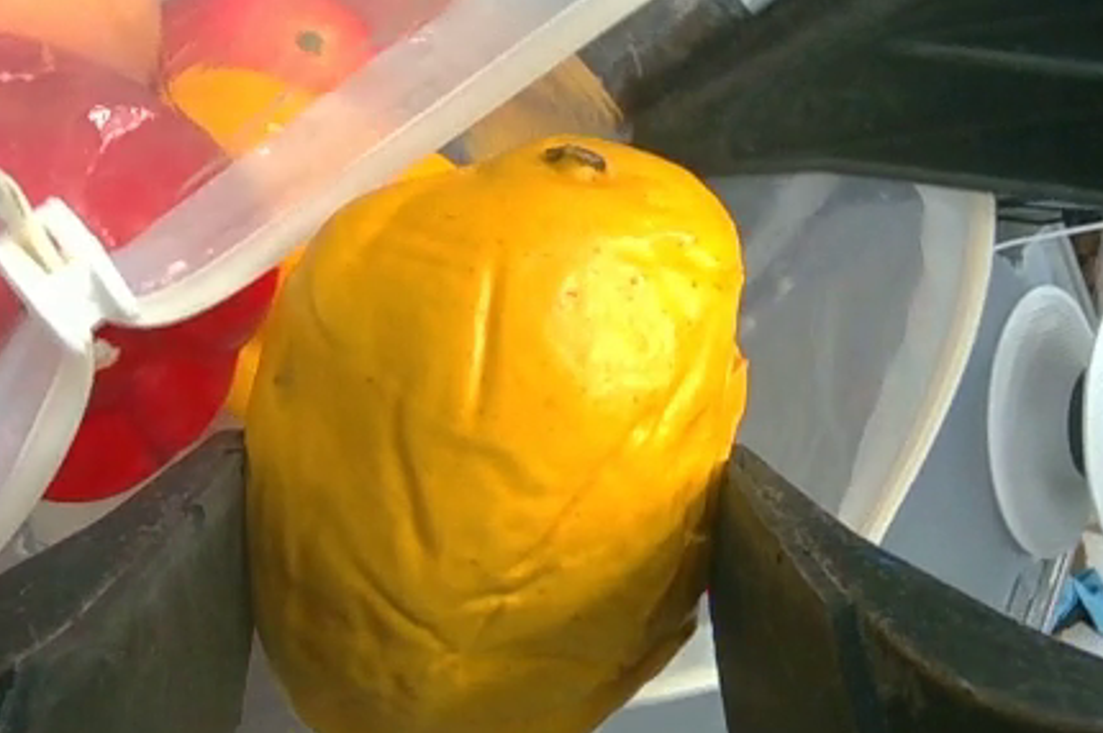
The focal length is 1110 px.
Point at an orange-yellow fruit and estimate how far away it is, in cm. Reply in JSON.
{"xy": [498, 398], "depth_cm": 11.4}
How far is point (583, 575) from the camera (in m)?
0.119
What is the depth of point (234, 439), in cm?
14.0
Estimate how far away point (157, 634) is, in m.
0.100
